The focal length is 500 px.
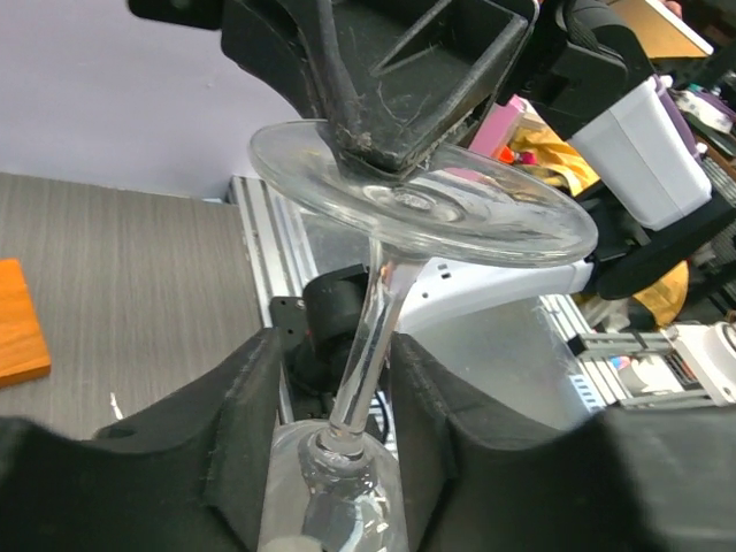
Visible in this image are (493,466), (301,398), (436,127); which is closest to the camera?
(493,466)

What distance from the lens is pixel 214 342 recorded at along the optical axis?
1.687 feet

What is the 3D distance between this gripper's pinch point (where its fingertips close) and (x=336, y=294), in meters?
0.302

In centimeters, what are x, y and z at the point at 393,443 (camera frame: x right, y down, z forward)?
(2.7, 18.2, 54.1)

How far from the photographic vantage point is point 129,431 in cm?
7.0

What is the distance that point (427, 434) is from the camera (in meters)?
0.079

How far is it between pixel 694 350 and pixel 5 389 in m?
1.036

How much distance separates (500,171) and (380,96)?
0.037 meters

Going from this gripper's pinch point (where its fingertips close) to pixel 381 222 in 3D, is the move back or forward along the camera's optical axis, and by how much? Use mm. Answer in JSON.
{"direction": "back", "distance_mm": 58}

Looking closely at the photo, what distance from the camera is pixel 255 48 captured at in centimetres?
17.0

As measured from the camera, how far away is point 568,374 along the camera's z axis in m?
0.777

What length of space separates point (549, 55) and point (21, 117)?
1.824 ft

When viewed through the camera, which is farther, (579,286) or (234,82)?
(234,82)

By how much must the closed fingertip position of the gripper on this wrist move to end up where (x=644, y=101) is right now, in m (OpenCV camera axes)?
(0.183, -0.127, 0.168)

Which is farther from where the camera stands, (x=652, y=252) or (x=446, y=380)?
(x=652, y=252)

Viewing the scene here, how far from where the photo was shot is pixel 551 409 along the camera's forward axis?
706 mm

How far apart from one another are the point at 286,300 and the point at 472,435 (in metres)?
0.525

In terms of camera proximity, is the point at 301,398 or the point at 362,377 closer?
the point at 362,377

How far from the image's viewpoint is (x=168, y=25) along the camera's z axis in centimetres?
50.7

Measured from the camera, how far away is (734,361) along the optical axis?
2.927 feet

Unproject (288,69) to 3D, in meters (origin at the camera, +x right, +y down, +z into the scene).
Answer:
(-0.026, -0.066, 0.157)

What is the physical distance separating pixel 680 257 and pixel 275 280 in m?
0.418

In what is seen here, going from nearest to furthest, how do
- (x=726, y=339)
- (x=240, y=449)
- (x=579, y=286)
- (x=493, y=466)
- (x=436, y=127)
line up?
(x=493, y=466)
(x=240, y=449)
(x=436, y=127)
(x=579, y=286)
(x=726, y=339)

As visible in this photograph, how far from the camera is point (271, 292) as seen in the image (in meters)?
0.590

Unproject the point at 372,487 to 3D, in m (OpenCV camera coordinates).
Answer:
(0.001, 0.059, 0.138)

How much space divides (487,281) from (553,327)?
0.440m

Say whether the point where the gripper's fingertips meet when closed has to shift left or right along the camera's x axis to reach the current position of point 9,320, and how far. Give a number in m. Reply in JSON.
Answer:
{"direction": "left", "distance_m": 0.298}
